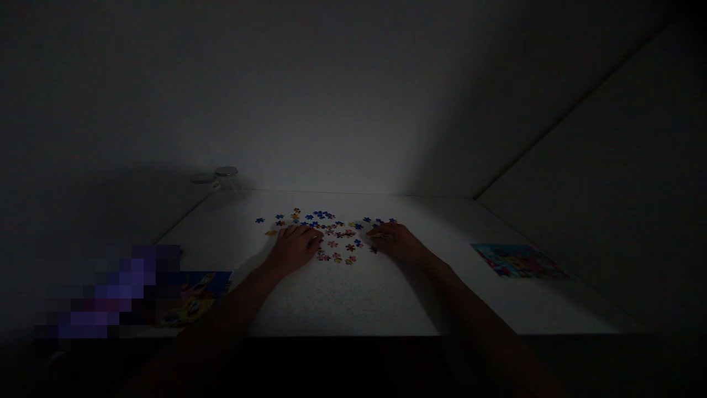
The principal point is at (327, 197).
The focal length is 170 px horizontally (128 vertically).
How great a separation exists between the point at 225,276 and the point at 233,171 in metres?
0.327

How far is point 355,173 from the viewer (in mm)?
499

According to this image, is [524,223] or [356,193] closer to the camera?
[356,193]

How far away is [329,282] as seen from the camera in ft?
1.066

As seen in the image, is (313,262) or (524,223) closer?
(313,262)

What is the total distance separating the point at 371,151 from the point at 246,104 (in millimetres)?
378

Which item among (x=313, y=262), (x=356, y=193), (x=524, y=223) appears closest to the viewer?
(x=313, y=262)

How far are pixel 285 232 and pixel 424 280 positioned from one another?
0.920 feet

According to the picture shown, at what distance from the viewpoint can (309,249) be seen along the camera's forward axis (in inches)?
13.45

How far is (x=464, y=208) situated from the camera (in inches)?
20.94

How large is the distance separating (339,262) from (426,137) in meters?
0.485

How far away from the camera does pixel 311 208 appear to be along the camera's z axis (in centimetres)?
50.7

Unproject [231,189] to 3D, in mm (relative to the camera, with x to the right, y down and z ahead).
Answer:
(-285, -33, 513)

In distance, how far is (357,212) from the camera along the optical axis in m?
0.495

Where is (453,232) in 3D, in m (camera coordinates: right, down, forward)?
(0.342, 0.122, 0.463)

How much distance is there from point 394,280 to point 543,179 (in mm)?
829

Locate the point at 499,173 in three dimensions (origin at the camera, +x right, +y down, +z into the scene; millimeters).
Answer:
(506, -96, 505)

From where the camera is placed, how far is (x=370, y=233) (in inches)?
16.72

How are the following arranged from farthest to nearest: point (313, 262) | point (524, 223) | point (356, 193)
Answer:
point (524, 223), point (356, 193), point (313, 262)

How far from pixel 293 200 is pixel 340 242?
0.210 m

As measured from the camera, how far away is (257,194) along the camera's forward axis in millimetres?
513

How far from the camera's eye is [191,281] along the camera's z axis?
314mm
